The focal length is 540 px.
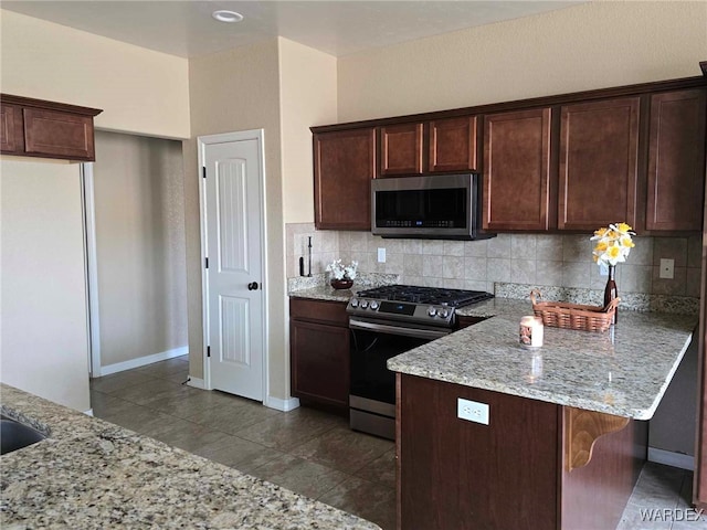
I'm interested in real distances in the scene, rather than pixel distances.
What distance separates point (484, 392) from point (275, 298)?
7.99 feet

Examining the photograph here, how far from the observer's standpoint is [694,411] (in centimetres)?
311

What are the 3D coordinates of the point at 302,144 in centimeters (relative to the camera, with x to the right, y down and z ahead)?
(-40, -93, 417)

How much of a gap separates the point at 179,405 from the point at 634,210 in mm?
3491

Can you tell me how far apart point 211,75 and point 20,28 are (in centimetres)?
135

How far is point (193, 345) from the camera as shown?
15.5ft

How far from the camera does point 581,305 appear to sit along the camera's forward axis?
3088 mm

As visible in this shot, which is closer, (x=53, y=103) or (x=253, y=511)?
(x=253, y=511)

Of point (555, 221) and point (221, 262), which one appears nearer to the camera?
point (555, 221)

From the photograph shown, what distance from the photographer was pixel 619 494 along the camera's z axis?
2533 mm

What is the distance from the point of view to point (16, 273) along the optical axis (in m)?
3.45

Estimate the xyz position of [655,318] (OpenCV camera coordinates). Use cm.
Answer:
(167, 30, 300)

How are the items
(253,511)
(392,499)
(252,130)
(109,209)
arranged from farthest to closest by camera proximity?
(109,209) > (252,130) > (392,499) > (253,511)

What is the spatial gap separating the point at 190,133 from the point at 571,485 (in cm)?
388

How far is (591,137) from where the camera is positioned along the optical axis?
3.02 meters

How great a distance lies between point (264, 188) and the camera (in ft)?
13.5

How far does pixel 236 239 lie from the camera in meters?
4.33

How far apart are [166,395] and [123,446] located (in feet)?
11.2

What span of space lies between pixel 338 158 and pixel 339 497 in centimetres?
239

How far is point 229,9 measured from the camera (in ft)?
11.1

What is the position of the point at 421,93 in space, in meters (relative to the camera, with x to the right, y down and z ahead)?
(0.51, -1.28, 4.05)

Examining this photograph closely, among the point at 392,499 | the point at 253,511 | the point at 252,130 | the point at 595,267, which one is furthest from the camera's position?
the point at 252,130

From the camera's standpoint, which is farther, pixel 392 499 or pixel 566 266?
pixel 566 266
